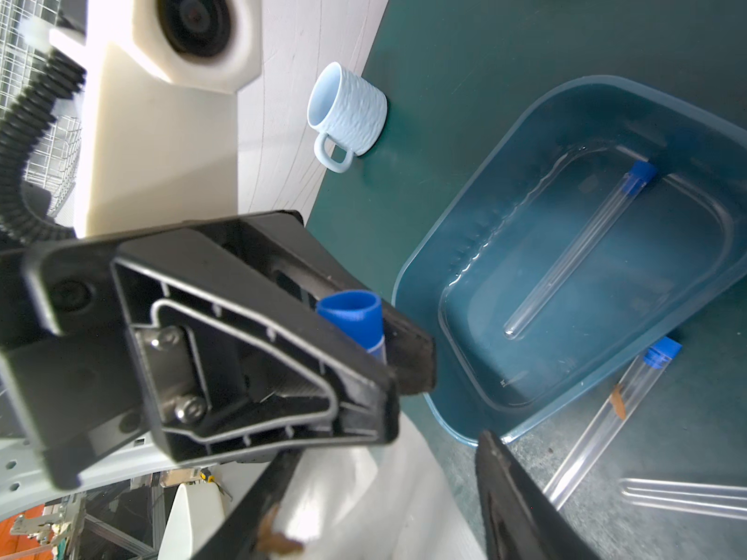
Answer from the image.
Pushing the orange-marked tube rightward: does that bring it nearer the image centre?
No.
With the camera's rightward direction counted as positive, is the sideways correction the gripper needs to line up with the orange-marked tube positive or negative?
Positive.
